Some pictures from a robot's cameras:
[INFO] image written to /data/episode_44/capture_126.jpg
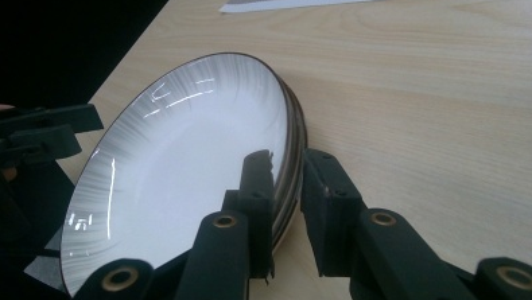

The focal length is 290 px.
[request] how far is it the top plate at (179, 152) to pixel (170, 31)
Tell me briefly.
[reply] Roughly 25.9 cm.
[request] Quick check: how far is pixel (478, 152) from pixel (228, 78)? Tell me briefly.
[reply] Close to 16.1 cm.
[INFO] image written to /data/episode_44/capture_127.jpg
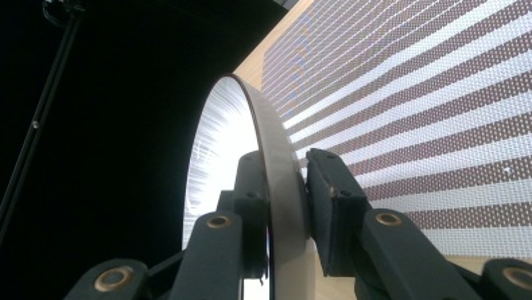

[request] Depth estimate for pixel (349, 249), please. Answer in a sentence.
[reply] It's about 7.5 cm away.
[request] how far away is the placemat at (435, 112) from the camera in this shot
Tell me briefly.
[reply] Roughly 19.7 cm from the viewpoint.
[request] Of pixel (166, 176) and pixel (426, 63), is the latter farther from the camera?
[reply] nope
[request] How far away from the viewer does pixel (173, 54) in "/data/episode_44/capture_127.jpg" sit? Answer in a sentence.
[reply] The camera is 131.4 cm from pixel (173, 54) in "/data/episode_44/capture_127.jpg".
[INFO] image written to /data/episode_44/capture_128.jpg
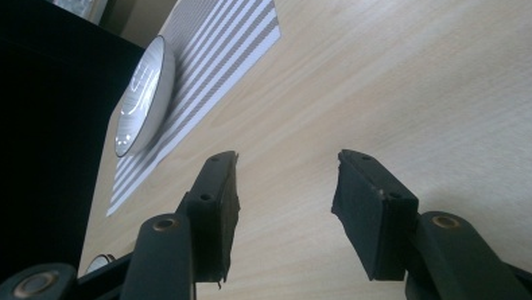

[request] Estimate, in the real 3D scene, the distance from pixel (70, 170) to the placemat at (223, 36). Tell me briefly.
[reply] Straight line: 132.1 cm.
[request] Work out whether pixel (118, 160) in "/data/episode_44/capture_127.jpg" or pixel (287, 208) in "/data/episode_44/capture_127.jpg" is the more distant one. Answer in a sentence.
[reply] That would be pixel (118, 160) in "/data/episode_44/capture_127.jpg".
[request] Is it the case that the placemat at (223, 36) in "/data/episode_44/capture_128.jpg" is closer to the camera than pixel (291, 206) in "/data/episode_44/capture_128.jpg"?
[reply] nope
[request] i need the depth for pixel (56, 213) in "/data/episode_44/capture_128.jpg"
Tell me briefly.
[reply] About 121.3 cm.
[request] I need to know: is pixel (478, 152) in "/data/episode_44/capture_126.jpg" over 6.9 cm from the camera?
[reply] yep
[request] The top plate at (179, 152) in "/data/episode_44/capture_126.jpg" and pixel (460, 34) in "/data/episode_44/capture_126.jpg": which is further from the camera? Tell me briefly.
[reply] The top plate at (179, 152) in "/data/episode_44/capture_126.jpg".
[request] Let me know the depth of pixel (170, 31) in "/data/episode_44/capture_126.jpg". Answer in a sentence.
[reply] I'd say 41.5 cm.
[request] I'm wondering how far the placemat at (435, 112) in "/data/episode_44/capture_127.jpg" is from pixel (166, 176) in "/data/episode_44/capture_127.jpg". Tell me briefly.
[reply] Roughly 116.8 cm in a straight line.
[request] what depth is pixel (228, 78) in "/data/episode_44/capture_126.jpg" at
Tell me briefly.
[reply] Estimated at 21.8 cm.
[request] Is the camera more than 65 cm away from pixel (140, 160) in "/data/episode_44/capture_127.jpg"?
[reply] yep
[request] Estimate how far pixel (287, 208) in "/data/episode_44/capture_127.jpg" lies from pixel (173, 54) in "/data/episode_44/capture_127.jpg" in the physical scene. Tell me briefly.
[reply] Straight line: 137.6 cm.
